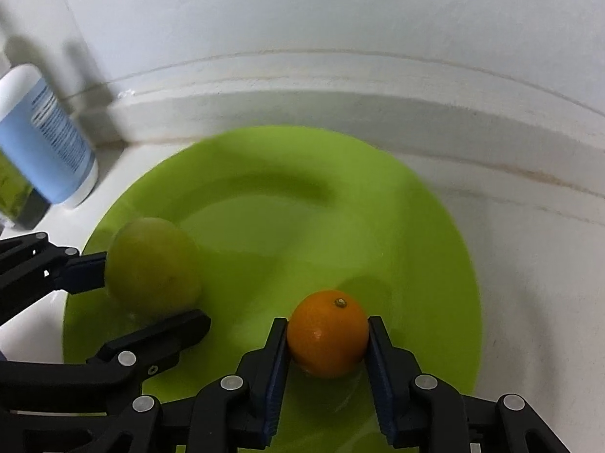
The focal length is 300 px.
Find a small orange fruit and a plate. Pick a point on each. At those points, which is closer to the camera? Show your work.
Small orange fruit: pixel (327, 335), depth ≈ 10.6 cm
Plate: pixel (289, 212), depth ≈ 16.2 cm
Compare the depths: 10.6 < 16.2
Answer: small orange fruit
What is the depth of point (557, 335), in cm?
12.1
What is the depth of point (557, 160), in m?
0.155
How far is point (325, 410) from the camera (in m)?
0.111
